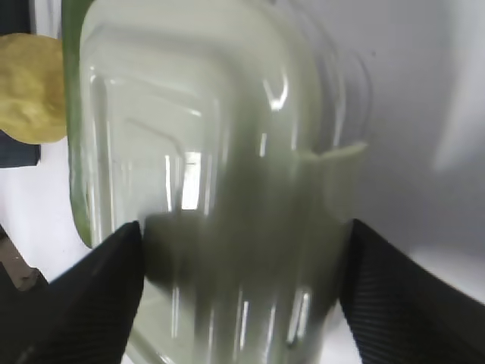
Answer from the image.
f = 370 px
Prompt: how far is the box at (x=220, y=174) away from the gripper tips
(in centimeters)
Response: 3.8

